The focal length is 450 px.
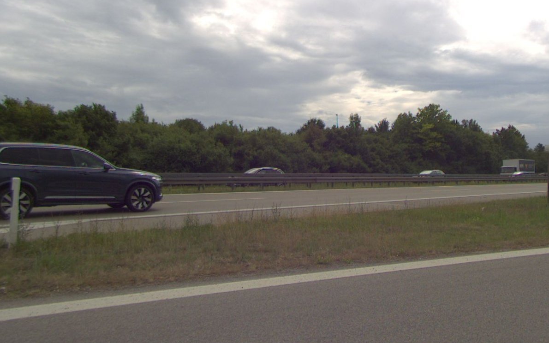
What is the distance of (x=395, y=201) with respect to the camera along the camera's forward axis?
52.8ft

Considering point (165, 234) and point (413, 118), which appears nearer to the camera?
point (165, 234)

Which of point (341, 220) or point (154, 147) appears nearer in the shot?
point (341, 220)

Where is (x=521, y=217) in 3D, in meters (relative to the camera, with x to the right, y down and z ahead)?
(6.85, 1.24, 12.12)

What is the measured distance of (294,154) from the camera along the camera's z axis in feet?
175

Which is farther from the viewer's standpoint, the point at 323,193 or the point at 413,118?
the point at 413,118

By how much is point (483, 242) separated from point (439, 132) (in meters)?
68.9

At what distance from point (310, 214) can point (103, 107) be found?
3458cm

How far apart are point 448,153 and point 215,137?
133 ft

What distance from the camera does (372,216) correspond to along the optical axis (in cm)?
1130

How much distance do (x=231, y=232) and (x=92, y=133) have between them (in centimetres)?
3428

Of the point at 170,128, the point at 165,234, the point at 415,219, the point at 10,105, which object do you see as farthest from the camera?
the point at 170,128

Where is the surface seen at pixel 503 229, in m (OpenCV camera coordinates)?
(4.78, 1.18, 9.13)

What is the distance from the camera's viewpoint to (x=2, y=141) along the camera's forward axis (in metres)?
35.6

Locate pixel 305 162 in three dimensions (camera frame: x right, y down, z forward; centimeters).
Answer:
(375, -106, 5451)

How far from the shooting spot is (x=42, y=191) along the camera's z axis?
11547 mm

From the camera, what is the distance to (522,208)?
15.3 m

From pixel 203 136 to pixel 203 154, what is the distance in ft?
9.81

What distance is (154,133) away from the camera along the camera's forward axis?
148 ft

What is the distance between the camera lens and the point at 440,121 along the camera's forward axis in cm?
7327

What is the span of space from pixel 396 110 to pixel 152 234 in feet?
225

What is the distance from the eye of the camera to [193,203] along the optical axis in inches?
571

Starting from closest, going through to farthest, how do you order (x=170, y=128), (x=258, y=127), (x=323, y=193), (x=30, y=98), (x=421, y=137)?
(x=323, y=193), (x=30, y=98), (x=170, y=128), (x=258, y=127), (x=421, y=137)
